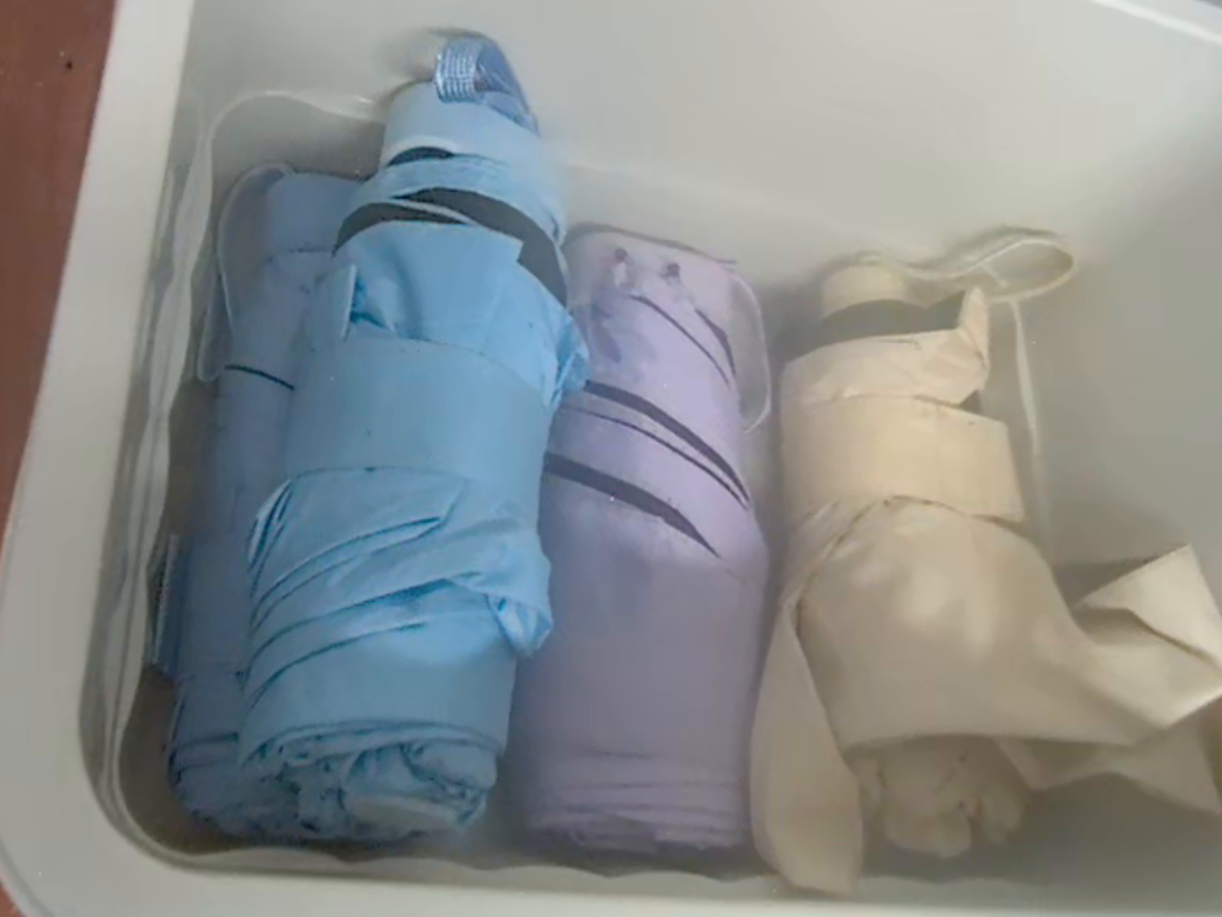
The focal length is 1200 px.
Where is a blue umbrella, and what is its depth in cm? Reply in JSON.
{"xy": [400, 571], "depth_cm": 23.1}
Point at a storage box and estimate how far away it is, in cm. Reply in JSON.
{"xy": [814, 68], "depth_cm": 32.4}
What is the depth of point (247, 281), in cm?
31.4
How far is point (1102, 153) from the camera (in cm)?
35.2
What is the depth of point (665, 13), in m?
0.305
